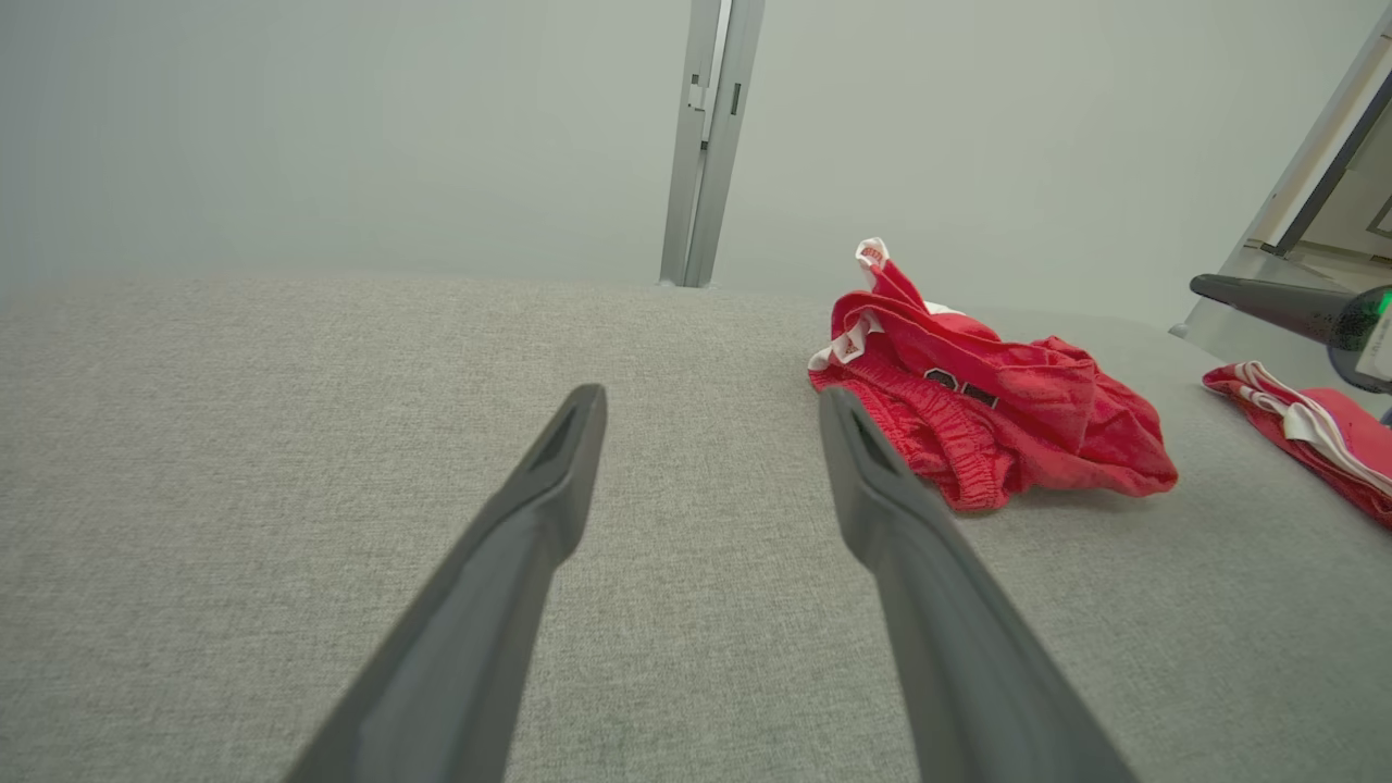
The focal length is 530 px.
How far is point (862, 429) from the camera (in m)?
0.092
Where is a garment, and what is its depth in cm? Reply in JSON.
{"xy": [1003, 414], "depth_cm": 24.9}
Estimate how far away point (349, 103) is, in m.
0.569
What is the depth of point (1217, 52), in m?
0.699
